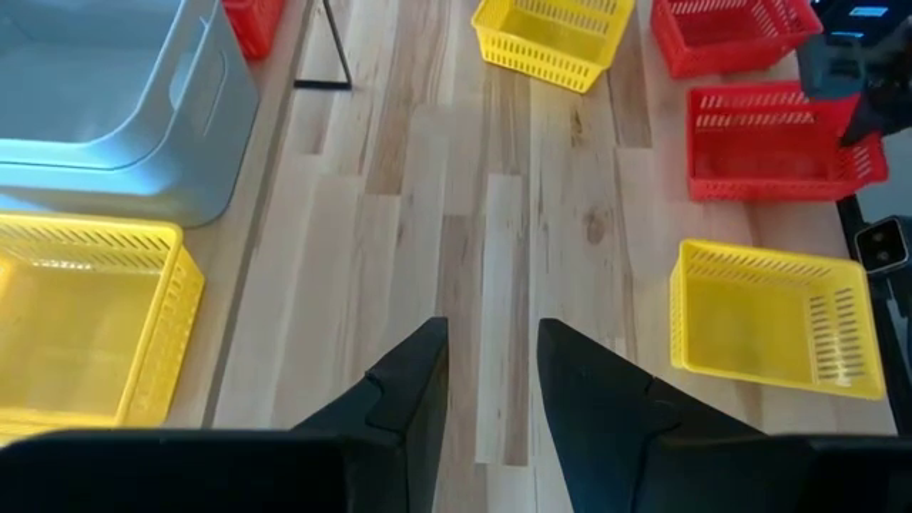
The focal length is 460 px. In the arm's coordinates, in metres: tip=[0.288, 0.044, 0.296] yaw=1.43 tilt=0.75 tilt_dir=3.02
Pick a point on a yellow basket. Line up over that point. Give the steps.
Yellow basket: at (771, 307)
Going straight down, the gripper lands at: (479, 424)
Offset right in the picture ≈ 0.277 m
Offset up in the picture ≈ 0.103 m
Picture right, in the arm's axes = (cos(yaw), sin(yaw)) = (cos(1.43), sin(1.43)) = (0.140, 0.990)
Picture up, in the arm's axes = (-sin(yaw), cos(yaw)) = (-0.990, 0.140)
Move = offset right × picture right + offset up × picture up = 0.277 × (0.140, 0.990) + 0.103 × (-0.990, 0.140) = (-0.063, 0.289) m
New position = tip + move = (0.288, 0.044) + (-0.063, 0.289) = (0.225, 0.333) m
Length of the move = √((-0.063)² + 0.289²) = 0.296 m
Lined up before moving (within 0.02 m)? 0.296 ≥ 0.02, so no
